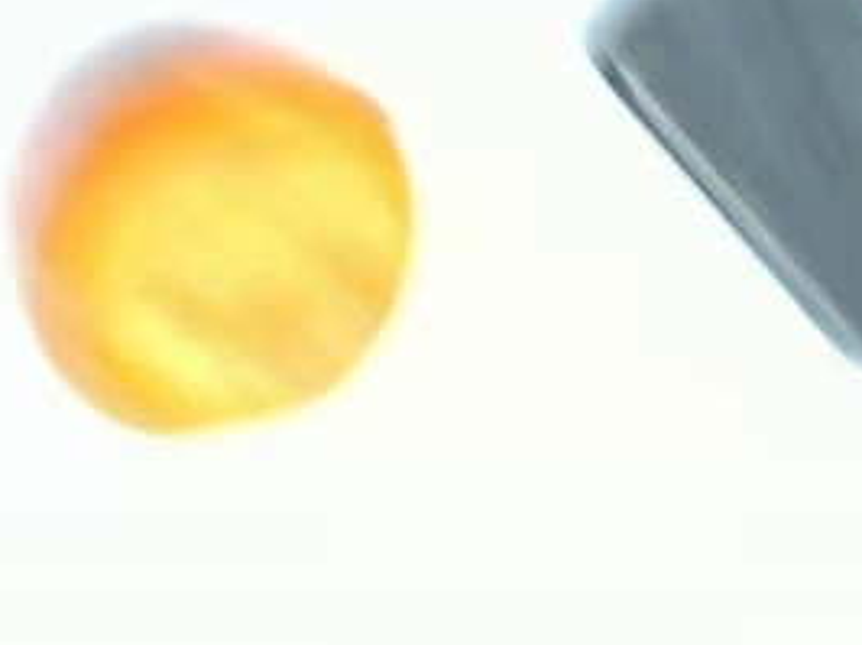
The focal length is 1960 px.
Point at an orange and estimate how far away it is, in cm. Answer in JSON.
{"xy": [215, 231], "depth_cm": 33.2}
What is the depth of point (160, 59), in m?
0.362
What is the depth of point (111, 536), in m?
0.366
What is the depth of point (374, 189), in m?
0.342
